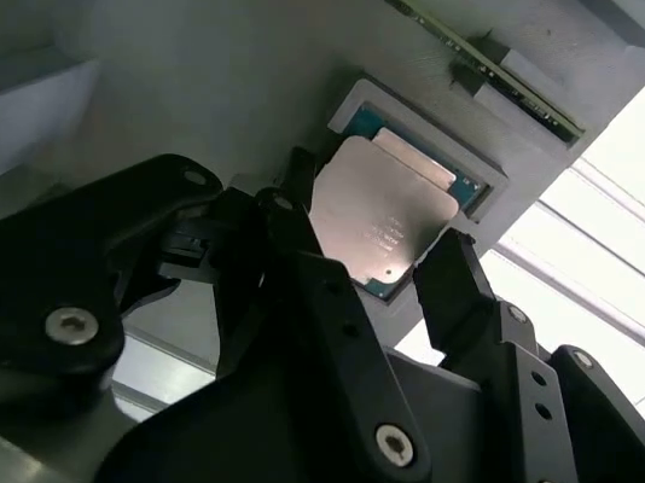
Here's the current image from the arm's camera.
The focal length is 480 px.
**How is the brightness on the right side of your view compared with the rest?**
The right side is very bright and washed out, while the rest is dimmer.

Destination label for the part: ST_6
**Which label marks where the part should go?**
ST_6

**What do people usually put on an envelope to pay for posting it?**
A postage stamp

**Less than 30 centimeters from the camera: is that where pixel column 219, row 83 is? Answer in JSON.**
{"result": true}

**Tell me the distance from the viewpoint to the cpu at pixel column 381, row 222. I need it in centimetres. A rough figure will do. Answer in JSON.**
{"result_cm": 15}

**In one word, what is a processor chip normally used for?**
Computing

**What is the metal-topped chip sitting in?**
It is sitting in a squarish recess in a grey surface.

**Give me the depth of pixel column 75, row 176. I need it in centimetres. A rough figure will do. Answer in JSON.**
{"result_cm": 17}

